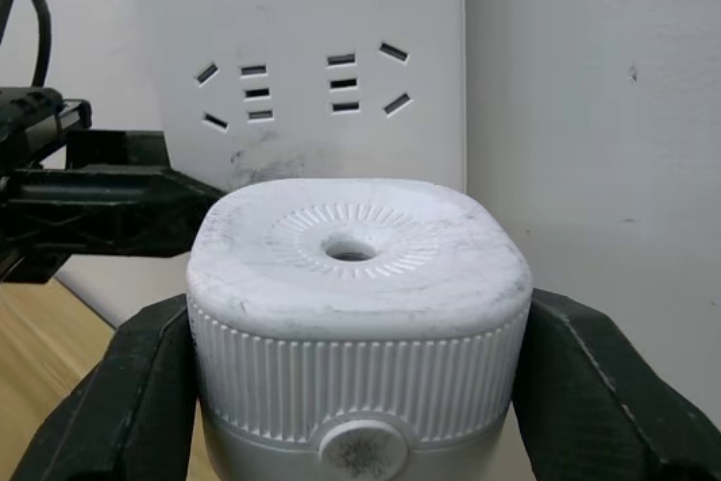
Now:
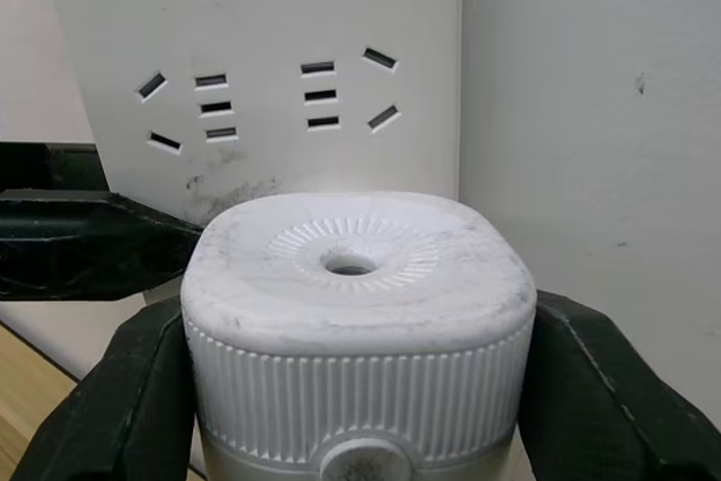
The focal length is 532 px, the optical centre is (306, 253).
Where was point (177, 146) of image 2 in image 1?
[225, 125]
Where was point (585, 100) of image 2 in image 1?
[581, 85]
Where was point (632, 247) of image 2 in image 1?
[633, 222]
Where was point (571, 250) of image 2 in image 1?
[578, 226]
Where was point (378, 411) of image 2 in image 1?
moved
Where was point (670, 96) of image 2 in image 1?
[657, 78]
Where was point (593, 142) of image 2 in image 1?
[591, 123]
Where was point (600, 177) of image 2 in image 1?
[599, 156]
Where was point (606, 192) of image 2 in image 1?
[606, 170]
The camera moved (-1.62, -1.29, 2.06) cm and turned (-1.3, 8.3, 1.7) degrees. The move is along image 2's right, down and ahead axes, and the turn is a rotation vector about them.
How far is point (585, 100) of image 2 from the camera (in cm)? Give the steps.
In image 1: (581, 85)
Lens distortion: small
With the camera's turn undone = (581, 85) rotated by (1.3, -8.3, -1.7) degrees = (486, 76)
Disparity in x = 486 - 585 = -99 px
Pixels from centre = 486 - 306 = 180 px
Depth = (focal length × move right - pixels from centre × move ahead) / disparity = (532 × (-1.62) - 180 × 2.06) / (-99) = (-861.84 - 370.8) / (-99) = -1232.64 / (-99) = 12.5 cm
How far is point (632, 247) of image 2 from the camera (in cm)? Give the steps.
In image 1: (633, 222)
Lens distortion: small
With the camera's turn undone = (633, 222) rotated by (1.3, -8.3, -1.7) degrees = (534, 205)
Disparity in x = 534 - 632 = -98 px
Pixels from centre = 534 - 306 = 228 px
Depth = (focal length × move right - pixels from centre × move ahead) / disparity = (532 × (-1.62) - 228 × 2.06) / (-98) = (-861.84 - 469.68) / (-98) = -1331.52 / (-98) = 13.6 cm
